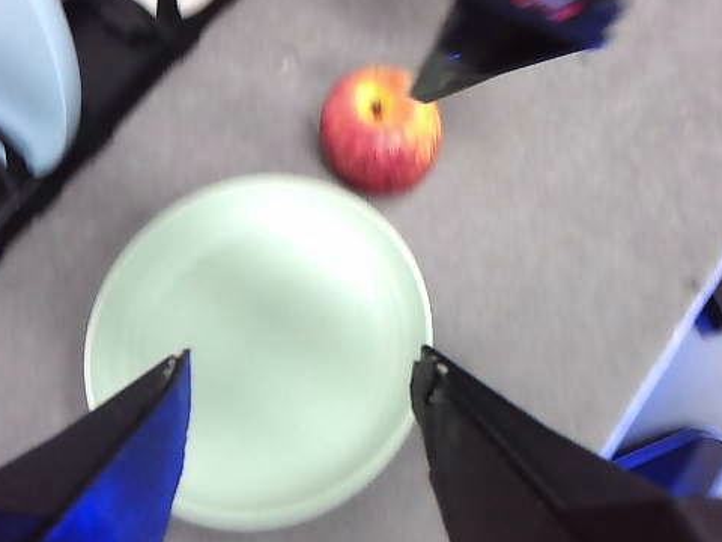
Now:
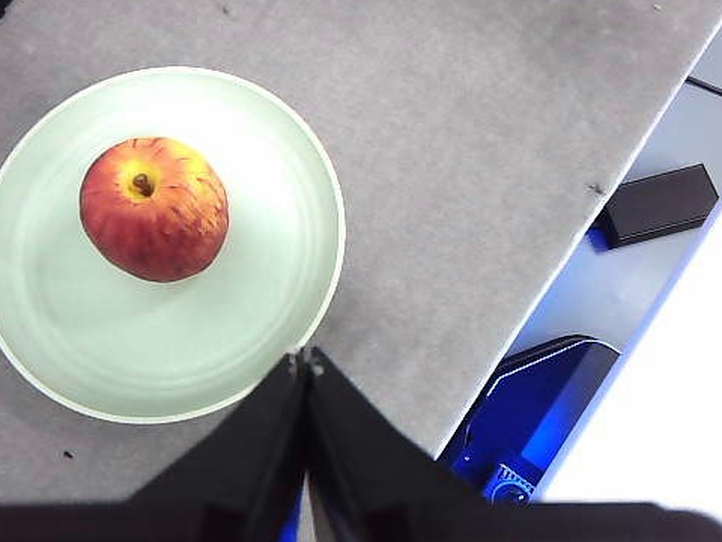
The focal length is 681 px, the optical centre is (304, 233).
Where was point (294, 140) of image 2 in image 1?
[378, 243]
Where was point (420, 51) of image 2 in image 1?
[499, 153]
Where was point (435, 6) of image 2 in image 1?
[511, 110]
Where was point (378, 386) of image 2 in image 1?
hidden
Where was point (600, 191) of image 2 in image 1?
[698, 288]
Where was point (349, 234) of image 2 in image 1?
[437, 334]
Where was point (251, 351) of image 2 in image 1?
[343, 454]
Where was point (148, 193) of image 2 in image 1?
moved
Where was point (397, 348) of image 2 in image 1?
hidden
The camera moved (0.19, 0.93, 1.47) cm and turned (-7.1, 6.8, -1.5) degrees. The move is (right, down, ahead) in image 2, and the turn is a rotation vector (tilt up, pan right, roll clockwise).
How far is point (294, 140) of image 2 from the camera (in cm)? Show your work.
In image 1: (378, 243)
Lens distortion: small
Without the rotation = (378, 243) rotated by (7.1, -6.8, 1.5) degrees = (298, 159)
Shift in y = 159 - 140 = 19 px
Pixels from centre = 159 - 233 = -74 px
Depth = (focal length * move down - pixels from centre * move ahead) / shift = (681 * 0.93 - (-74) * 1.47) / 19 = (633.33 - (-108.78)) / 19 = 742.11 / 19 = 39.1 cm
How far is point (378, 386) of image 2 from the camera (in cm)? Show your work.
In image 1: hidden, so can't triangulate
Depth by eye ~ 35.9 cm
